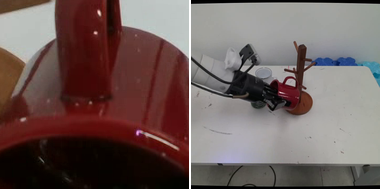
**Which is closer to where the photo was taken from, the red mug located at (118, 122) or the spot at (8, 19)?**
red mug located at (118, 122)

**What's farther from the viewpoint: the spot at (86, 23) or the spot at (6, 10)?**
spot at (6, 10)

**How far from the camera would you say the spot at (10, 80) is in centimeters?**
44.8

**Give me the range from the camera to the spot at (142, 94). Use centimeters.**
14.8

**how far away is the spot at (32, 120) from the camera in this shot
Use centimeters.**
13.2

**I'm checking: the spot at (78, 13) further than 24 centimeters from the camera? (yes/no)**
no

